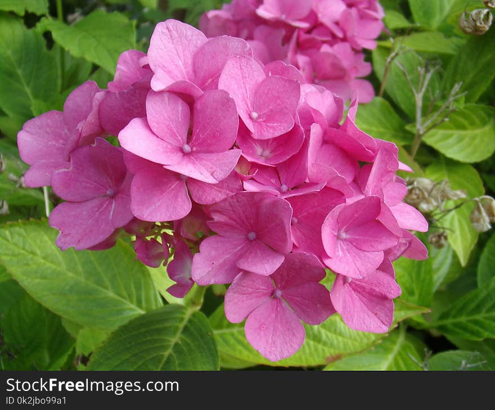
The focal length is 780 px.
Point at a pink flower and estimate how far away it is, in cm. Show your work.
Position in the image: (91, 196)
Endpoints: (76, 249), (107, 142)
Apparent size = sqrt((107 - 76)**2 + (249 - 142)**2) = 111 px
Physical size ~ 4.3 cm
Depth = focal length * physical size / apparent size = 780 * 4.3 / 111 = 30.2 cm
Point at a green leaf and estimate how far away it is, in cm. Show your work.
Position in the image: (307, 353)
Endpoints: (216, 343), (382, 336)
Apparent size = sqrt((382 - 216)**2 + (343 - 336)**2) = 166 px
Physical size ~ 8.0 cm
Depth = focal length * physical size / apparent size = 780 * 8.0 / 166 = 37.6 cm
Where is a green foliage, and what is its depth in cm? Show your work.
Position in the image: (160, 343)
Endpoints: (94, 353), (212, 335)
Apparent size = sqrt((212 - 94)**2 + (353 - 335)**2) = 119 px
Physical size ~ 5.2 cm
Depth = focal length * physical size / apparent size = 780 * 5.2 / 119 = 34.1 cm
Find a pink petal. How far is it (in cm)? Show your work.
Position in the image: (207, 165)
Endpoints: (165, 167), (237, 162)
Apparent size = sqrt((237 - 165)**2 + (167 - 162)**2) = 72 px
Physical size ~ 2.6 cm
Depth = focal length * physical size / apparent size = 780 * 2.6 / 72 = 28.2 cm
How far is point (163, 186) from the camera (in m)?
0.29
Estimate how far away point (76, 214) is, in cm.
30.6
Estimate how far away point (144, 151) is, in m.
0.28
